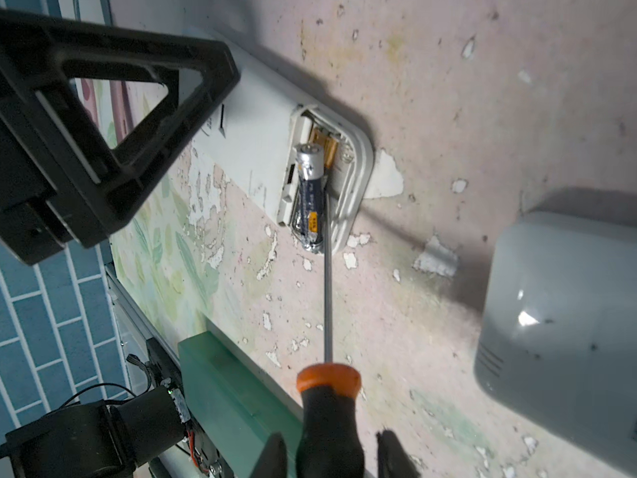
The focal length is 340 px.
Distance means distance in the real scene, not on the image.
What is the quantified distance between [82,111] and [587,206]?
0.153m

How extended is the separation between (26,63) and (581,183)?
0.527ft

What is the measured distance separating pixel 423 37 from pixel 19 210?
0.452 ft

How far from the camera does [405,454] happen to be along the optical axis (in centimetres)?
7.2

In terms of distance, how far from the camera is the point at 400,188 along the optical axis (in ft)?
0.404

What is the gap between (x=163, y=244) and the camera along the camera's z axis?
33.6 cm

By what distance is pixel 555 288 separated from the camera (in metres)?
0.077

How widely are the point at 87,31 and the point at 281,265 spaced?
0.121 metres

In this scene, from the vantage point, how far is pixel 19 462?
0.275m

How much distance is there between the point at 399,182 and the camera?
12.2 cm

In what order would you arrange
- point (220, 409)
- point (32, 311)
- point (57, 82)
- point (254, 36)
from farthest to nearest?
point (32, 311) > point (220, 409) > point (254, 36) > point (57, 82)

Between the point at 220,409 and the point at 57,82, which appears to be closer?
the point at 57,82

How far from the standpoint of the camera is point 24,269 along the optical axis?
51.0cm

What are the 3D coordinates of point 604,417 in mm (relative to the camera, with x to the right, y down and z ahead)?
(67, 39, 75)

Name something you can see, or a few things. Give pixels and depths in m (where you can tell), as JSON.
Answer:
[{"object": "battery", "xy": [308, 191], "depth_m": 0.137}, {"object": "remote control", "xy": [256, 113], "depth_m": 0.160}, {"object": "screwdriver", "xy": [328, 383]}]

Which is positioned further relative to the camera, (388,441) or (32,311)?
(32,311)

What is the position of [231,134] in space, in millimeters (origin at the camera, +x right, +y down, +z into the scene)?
(-44, -50, 178)

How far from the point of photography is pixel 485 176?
0.100m
